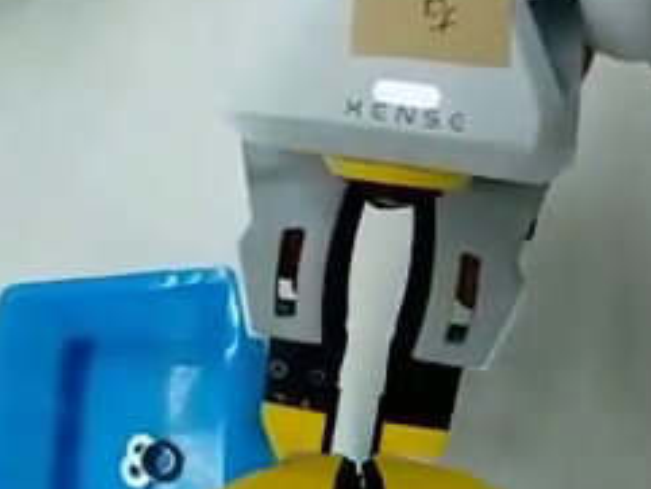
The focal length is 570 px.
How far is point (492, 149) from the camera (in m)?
0.090
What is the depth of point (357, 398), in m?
0.238
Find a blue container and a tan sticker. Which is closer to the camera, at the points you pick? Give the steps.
Blue container: pixel (106, 366), depth ≈ 25.3 cm
Tan sticker: pixel (425, 14), depth ≈ 8.7 cm
Compare the depths: 8.7 < 25.3
Closer to the camera: tan sticker
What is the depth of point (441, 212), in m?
0.154
